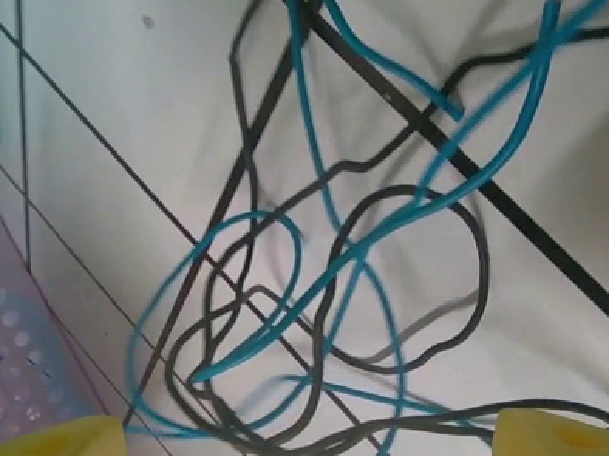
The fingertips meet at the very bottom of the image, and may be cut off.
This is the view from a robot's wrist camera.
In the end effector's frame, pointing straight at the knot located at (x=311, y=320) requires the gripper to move down.
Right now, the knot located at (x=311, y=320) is 0.082 m from the gripper tips.
